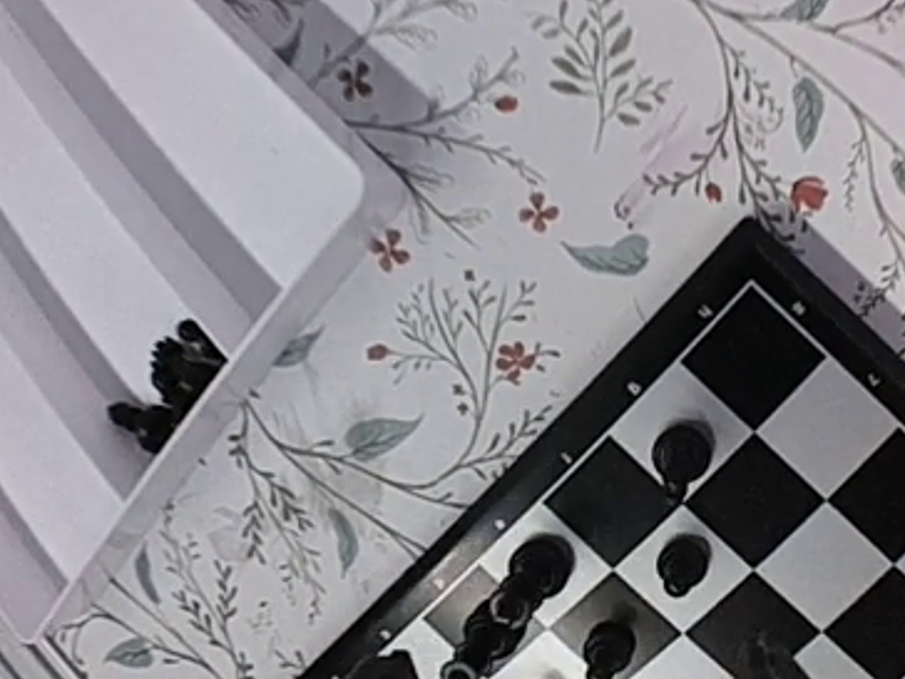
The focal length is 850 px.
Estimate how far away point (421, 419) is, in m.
0.289
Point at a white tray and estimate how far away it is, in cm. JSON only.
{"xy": [78, 162], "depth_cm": 30.5}
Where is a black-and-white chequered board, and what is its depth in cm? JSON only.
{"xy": [881, 545], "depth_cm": 24.0}
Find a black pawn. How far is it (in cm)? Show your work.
Location: (682, 453)
Opposite edges: (661, 477), (707, 431)
Apparent size = √((707 − 661)² + (477 − 431)²) = 65 px
Physical size ≈ 2.0 cm
Depth = focal length × physical size / apparent size = 850 × 2.0 / 65 = 26.2 cm
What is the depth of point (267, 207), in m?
0.300
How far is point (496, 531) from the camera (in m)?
0.266
